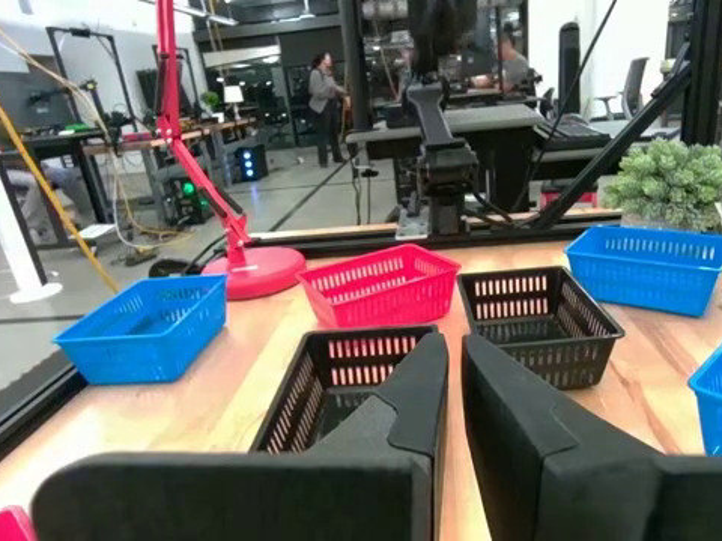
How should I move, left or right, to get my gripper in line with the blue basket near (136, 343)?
Left
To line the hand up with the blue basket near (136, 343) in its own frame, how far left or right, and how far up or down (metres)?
Left: 0.253 m, down: 0.152 m
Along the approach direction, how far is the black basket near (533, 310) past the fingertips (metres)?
Roughly 0.360 m
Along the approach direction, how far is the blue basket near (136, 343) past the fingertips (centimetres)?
Roughly 29.1 cm
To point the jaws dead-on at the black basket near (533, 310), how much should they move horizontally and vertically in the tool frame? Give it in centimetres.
Right: 11.9 cm, down: 15.0 cm
